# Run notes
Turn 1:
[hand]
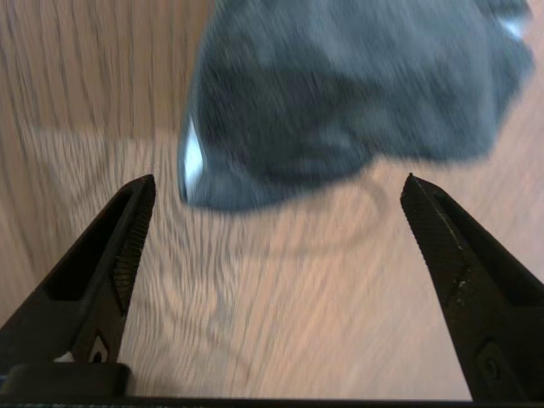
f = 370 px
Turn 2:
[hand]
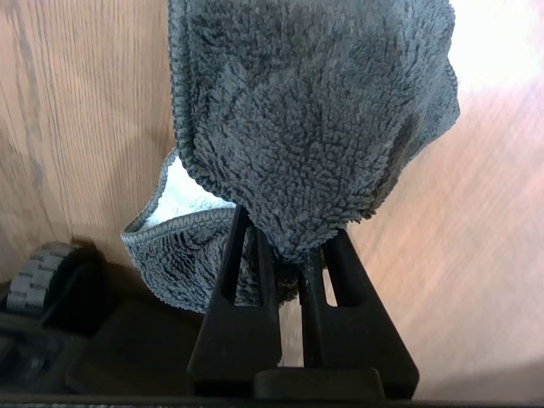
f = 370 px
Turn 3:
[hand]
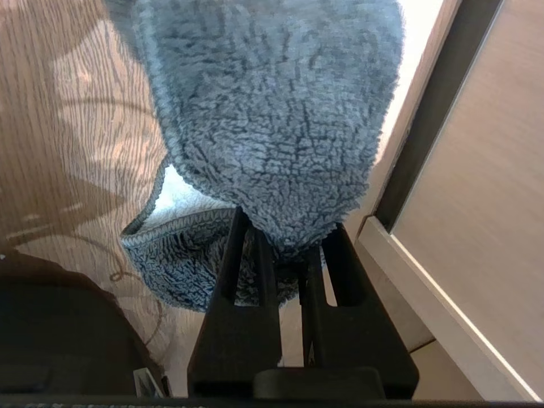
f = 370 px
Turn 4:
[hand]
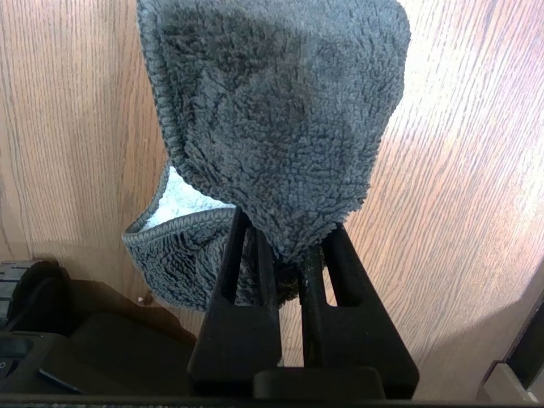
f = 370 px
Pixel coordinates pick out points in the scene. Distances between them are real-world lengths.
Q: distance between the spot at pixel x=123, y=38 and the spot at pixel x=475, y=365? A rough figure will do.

28 inches

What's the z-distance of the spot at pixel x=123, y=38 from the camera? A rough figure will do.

16 inches

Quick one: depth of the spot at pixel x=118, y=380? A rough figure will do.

14 inches

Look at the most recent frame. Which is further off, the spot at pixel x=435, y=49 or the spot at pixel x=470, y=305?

the spot at pixel x=470, y=305

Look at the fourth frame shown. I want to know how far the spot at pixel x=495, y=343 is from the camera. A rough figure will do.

23 inches

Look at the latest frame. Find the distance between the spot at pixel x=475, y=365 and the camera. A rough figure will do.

24 inches

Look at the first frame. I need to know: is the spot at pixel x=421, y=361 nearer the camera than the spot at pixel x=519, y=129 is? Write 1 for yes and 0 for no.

0

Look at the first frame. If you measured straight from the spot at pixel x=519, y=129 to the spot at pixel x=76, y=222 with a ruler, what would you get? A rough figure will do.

11 inches

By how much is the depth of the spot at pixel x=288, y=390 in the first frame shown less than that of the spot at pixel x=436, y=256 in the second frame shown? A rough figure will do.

4 inches

